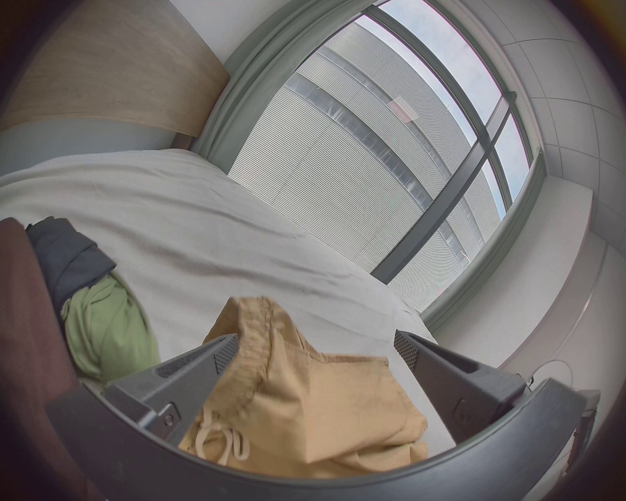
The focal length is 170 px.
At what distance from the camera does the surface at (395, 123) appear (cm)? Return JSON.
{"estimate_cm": 90.8}
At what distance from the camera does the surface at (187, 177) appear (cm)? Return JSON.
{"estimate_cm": 48.7}
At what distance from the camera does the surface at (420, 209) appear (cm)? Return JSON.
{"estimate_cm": 120.9}
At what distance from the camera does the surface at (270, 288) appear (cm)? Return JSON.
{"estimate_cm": 36.8}
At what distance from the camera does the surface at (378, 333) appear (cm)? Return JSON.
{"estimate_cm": 51.7}
